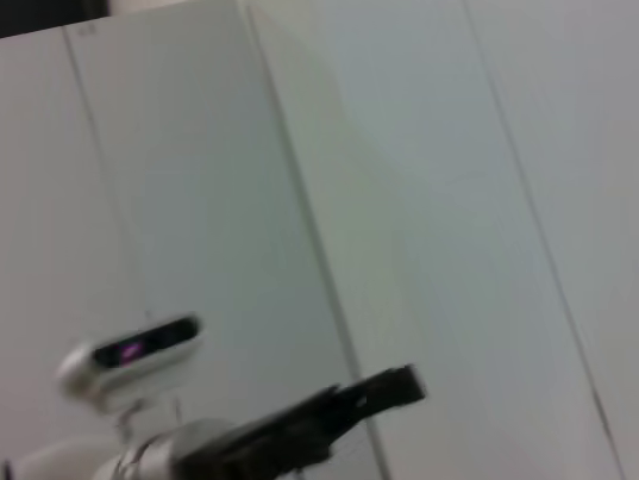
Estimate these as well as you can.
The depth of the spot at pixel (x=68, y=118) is 1.42 m.
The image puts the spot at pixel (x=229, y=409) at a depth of 1.42 m.
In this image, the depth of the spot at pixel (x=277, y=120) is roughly 1.47 m.
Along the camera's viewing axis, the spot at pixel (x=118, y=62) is 1.45 m out.
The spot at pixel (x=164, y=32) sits 1.47 m from the camera.
